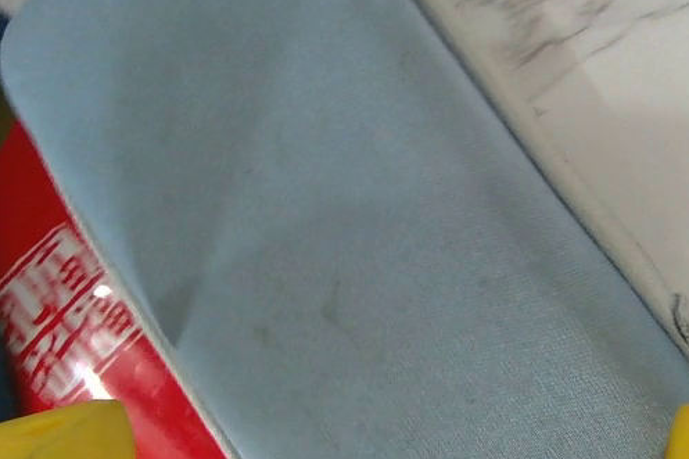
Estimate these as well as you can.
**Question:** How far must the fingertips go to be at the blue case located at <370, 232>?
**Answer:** 35 mm

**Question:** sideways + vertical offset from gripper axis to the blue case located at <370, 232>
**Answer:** 6 mm to the left / 30 mm up

